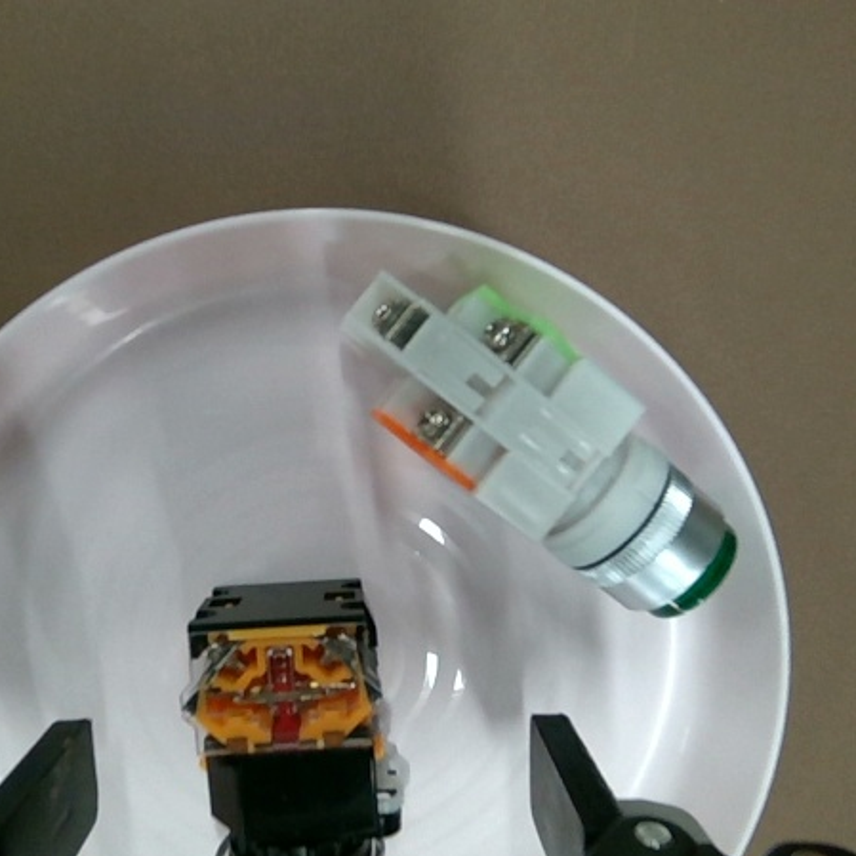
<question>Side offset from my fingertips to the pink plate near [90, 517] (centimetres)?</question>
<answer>Roughly 4.6 cm left.</answer>
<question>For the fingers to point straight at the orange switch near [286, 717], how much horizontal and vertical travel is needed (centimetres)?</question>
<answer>About 0.3 cm left and 1.8 cm up.</answer>
